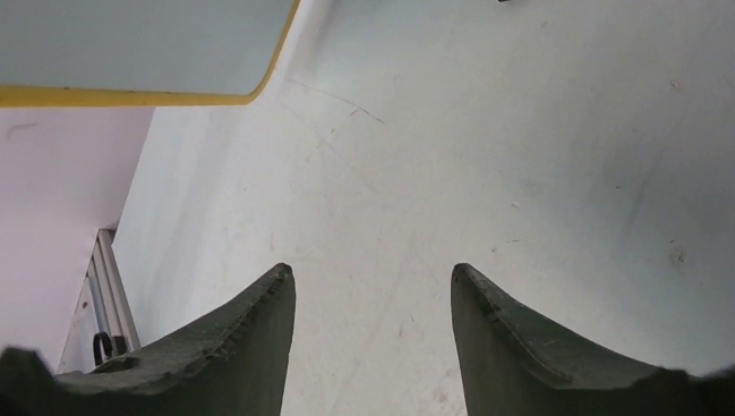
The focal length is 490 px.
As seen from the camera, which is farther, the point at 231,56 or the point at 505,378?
the point at 231,56

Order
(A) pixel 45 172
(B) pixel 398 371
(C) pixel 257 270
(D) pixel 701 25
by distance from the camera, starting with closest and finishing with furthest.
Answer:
(D) pixel 701 25, (B) pixel 398 371, (C) pixel 257 270, (A) pixel 45 172

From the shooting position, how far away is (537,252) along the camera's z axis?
6.98 inches

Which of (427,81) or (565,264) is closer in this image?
(565,264)

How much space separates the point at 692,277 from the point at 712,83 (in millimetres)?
58

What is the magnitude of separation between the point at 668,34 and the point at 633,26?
0.012 meters

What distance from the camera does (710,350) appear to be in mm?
132

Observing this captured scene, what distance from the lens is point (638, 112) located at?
0.518 feet

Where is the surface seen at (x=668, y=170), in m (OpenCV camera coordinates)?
(0.093, -0.012, 0.148)

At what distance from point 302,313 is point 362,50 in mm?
155

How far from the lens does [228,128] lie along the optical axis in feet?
1.324

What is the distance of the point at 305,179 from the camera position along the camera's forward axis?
0.995 ft

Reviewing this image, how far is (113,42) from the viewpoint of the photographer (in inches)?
6.33

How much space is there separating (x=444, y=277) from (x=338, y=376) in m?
0.086

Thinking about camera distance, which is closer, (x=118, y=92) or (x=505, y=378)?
(x=505, y=378)

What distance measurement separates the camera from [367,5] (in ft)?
0.926

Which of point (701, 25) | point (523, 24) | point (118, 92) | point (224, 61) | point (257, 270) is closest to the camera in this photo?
point (701, 25)

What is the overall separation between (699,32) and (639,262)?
7.3cm

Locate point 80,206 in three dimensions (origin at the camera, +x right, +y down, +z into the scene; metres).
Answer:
(-0.386, -0.001, 0.657)

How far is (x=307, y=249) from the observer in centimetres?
28.8

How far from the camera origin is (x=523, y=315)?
0.099m

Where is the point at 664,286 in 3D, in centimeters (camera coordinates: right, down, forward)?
(8.9, 2.3, 14.4)

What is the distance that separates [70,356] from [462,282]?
0.752 metres
